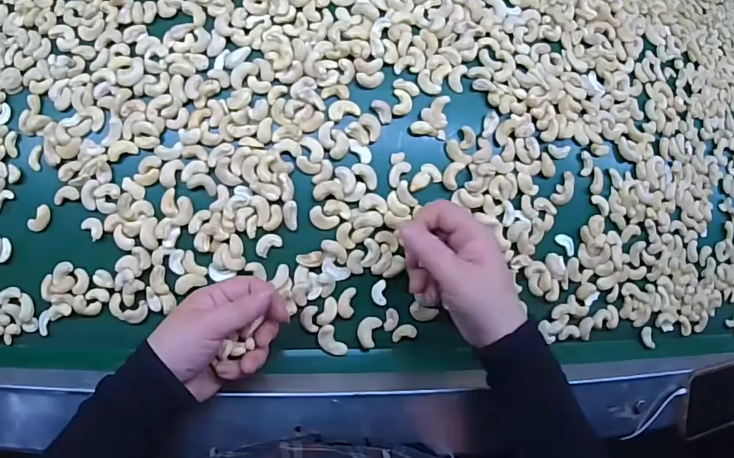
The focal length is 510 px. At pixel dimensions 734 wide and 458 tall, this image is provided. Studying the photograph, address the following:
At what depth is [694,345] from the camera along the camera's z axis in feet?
1.599

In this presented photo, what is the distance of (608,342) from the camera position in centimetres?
47.1

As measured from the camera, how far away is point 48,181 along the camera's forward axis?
37.7 cm

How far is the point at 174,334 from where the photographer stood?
0.321 meters

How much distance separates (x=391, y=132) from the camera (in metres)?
0.437

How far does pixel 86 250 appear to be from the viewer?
377 mm

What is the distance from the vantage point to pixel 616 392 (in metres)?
0.441

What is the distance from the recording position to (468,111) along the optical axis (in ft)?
1.486

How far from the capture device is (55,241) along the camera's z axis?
37.4 centimetres
